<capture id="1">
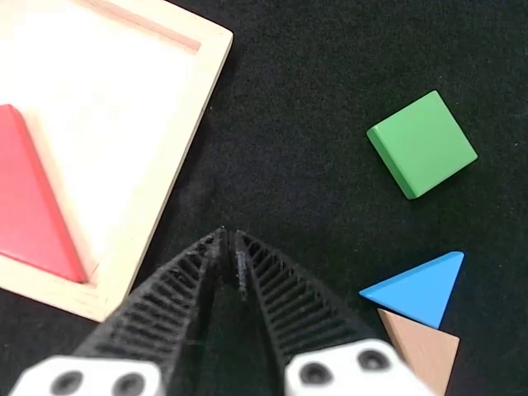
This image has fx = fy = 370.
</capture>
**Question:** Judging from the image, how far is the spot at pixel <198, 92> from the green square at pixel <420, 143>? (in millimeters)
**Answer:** 97 mm

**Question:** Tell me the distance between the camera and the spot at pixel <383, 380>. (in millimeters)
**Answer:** 73 mm

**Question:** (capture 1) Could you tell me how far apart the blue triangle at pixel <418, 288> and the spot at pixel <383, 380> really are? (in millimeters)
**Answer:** 91 mm

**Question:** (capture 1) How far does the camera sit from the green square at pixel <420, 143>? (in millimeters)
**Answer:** 162 mm

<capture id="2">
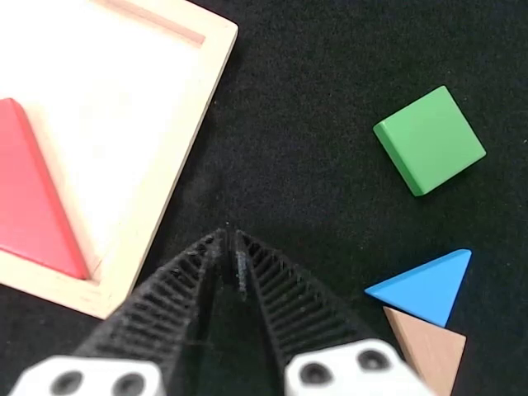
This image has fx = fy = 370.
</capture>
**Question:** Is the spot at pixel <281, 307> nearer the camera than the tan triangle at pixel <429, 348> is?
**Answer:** yes

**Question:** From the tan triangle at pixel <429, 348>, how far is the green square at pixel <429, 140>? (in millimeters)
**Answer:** 84 mm

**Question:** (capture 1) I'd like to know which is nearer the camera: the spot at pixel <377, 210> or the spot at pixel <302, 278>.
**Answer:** the spot at pixel <302, 278>

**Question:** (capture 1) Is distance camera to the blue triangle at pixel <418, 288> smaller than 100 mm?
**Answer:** no

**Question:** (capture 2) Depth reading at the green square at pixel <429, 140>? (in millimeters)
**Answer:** 160 mm

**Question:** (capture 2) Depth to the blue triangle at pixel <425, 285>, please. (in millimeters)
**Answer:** 153 mm

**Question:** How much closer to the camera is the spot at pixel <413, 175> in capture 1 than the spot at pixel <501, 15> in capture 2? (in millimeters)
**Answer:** 26 mm

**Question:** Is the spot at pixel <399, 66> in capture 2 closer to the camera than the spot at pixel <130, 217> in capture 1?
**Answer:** no

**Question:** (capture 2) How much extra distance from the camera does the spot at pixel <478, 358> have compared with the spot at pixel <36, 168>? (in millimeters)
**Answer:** 25 mm

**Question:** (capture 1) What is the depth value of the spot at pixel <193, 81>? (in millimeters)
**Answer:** 152 mm

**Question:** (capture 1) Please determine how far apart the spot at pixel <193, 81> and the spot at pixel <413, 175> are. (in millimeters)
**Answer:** 100 mm

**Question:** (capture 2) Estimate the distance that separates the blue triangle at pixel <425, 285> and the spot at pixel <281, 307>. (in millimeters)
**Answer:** 84 mm

